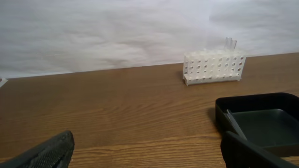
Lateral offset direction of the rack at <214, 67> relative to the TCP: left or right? My answer: right.
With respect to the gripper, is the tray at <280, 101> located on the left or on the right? Pretty sure it's right.
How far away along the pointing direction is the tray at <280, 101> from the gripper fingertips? I'd say 243 mm.
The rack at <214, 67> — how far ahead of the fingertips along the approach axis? Approx. 378 mm.
